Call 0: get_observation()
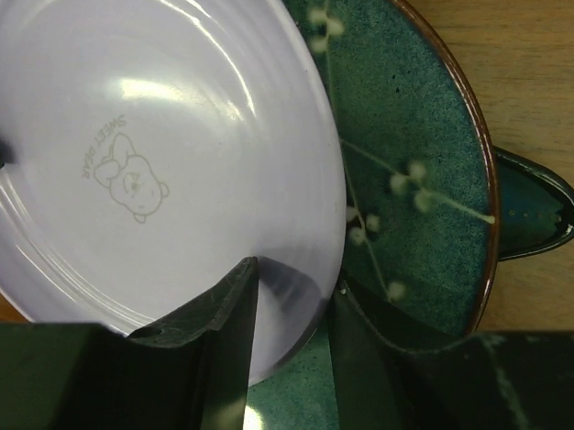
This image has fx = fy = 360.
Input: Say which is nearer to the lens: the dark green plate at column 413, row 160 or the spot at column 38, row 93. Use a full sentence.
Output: Depth-wise, of the dark green plate at column 413, row 160 and the spot at column 38, row 93, the nearer is the dark green plate at column 413, row 160.
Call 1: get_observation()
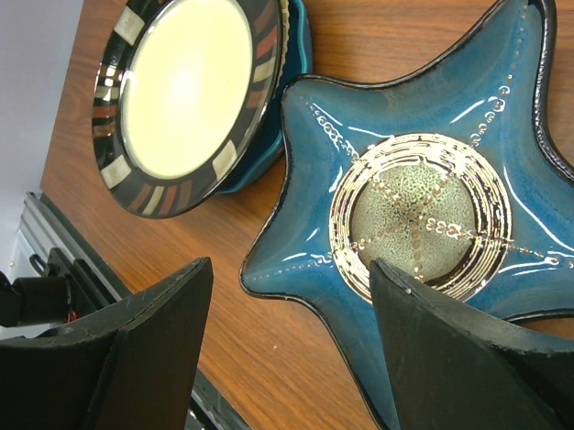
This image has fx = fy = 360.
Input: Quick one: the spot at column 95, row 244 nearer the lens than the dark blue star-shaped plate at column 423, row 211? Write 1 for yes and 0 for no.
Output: 0
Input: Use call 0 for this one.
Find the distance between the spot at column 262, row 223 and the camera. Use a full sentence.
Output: Looking through the camera, the spot at column 262, row 223 is about 14.0 cm away.
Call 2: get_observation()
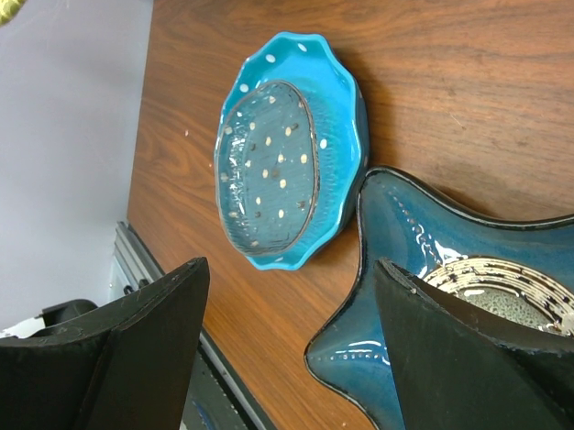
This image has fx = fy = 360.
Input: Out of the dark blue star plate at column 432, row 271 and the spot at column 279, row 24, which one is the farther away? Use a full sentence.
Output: Of the two, the dark blue star plate at column 432, row 271 and the spot at column 279, row 24, the farther is the spot at column 279, row 24.
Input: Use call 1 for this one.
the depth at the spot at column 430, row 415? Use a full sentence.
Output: The camera is separated from the spot at column 430, row 415 by 8.3 cm.
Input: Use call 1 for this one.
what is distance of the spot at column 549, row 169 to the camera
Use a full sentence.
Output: Along the camera's viewing axis, the spot at column 549, row 169 is 16.1 cm out.
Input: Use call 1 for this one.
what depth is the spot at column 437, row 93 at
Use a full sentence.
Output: From the look of it, the spot at column 437, row 93 is 18.8 cm from the camera.
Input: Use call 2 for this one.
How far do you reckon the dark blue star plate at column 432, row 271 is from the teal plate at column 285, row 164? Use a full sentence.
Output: Taking depth into account, the dark blue star plate at column 432, row 271 and the teal plate at column 285, row 164 are 15.7 cm apart.
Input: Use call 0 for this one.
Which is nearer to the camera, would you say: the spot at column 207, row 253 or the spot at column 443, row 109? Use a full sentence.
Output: For the spot at column 207, row 253 versus the spot at column 443, row 109, closer to the camera is the spot at column 443, row 109.
